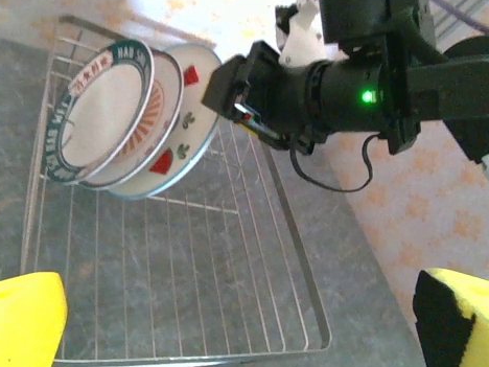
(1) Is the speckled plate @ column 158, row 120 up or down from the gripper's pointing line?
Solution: down
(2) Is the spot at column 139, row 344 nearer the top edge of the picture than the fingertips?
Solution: no
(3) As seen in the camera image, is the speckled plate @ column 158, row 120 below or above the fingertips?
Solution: above
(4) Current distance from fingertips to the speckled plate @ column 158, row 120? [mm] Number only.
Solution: 351
